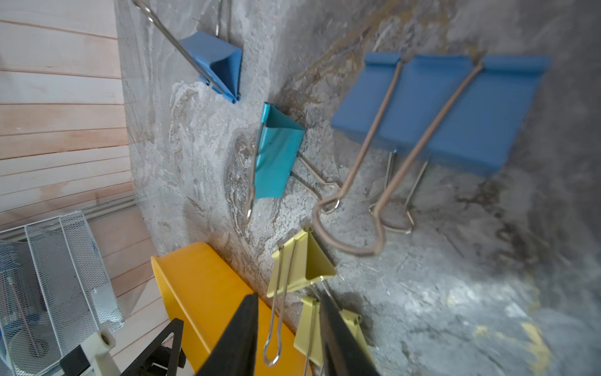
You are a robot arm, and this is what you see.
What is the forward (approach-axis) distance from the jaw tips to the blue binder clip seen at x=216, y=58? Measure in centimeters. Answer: 8.9 cm
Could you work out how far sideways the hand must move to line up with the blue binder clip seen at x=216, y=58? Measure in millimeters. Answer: left by 47 mm
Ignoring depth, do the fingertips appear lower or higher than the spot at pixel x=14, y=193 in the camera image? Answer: lower
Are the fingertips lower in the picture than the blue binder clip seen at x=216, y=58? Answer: yes
